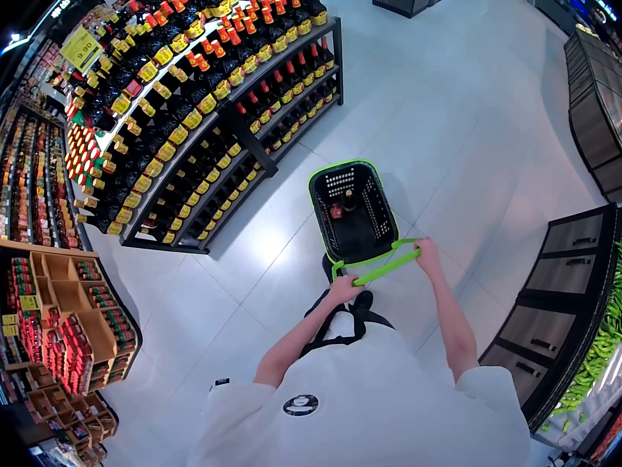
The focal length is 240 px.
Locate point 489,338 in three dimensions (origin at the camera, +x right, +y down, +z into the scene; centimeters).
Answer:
(142.9, 86.2, 138.8)

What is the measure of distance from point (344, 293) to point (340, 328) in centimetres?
10.8

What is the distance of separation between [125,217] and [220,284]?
3.231 ft

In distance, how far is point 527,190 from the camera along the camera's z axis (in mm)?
1325

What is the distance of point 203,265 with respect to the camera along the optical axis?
5.669 feet

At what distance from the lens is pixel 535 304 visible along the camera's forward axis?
3.880 ft

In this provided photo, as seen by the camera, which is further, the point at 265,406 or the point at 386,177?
the point at 386,177

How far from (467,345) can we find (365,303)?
3.795ft

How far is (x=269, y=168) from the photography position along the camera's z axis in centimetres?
163.9

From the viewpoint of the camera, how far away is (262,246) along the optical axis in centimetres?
164.1

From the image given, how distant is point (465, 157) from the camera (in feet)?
5.42

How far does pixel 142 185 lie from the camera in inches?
32.44

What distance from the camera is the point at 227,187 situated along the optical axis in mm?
1430

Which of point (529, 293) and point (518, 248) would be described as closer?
point (529, 293)

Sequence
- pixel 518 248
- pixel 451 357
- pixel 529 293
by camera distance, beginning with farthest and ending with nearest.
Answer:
pixel 518 248 → pixel 529 293 → pixel 451 357

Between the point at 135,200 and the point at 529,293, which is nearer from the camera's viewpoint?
the point at 135,200

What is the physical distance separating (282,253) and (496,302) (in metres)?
1.78

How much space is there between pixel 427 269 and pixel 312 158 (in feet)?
4.59

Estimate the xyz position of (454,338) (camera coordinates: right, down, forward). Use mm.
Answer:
(312, 232, 415)

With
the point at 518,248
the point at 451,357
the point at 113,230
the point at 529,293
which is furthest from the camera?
the point at 518,248

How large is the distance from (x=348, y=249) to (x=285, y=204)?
0.55 m

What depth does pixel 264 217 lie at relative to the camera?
1.68 metres

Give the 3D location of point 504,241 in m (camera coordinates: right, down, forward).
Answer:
(1.593, 0.077, 1.491)
